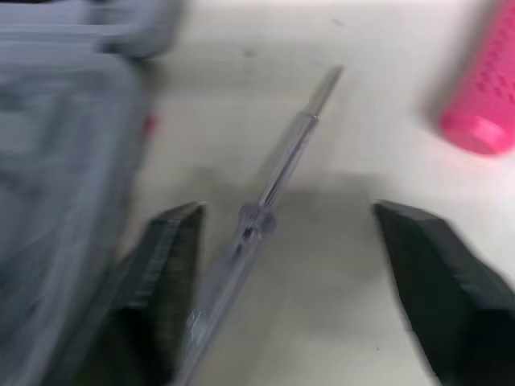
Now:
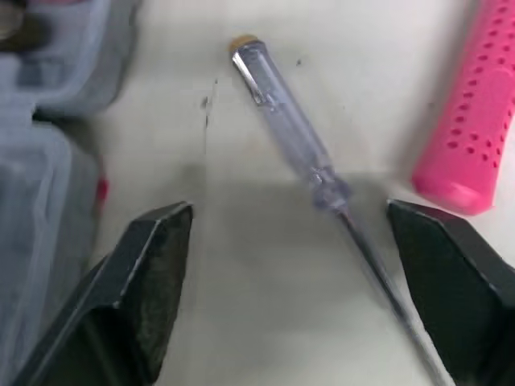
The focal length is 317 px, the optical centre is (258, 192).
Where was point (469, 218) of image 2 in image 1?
[487, 160]
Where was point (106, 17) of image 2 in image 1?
out of view
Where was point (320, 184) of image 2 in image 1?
moved
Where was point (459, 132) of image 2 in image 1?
[482, 77]
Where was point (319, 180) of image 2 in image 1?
moved
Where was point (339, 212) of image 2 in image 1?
moved
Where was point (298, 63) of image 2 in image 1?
[331, 20]
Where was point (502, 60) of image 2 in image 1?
out of view
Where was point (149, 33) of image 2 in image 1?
out of view
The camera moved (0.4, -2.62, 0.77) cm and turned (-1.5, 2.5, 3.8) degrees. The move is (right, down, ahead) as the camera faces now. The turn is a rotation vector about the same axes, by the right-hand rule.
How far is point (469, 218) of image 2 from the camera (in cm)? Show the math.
In image 1: (487, 160)
Lens distortion: small
Without the rotation = (487, 160) rotated by (1.5, -2.5, -3.8) degrees = (465, 138)
Disparity in y = 138 - 218 = -80 px
Pixels from centre = 138 - 192 = -54 px
Depth = (focal length * move down - pixels from centre * move ahead) / disparity = (317 * (-2.62) - (-54) * 0.77) / (-80) = (-830.54 - (-41.58)) / (-80) = -788.96 / (-80) = 9.9 cm
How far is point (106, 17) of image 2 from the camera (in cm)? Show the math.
In image 1: out of view, so can't triangulate
Estimated depth ≈ 11.1 cm
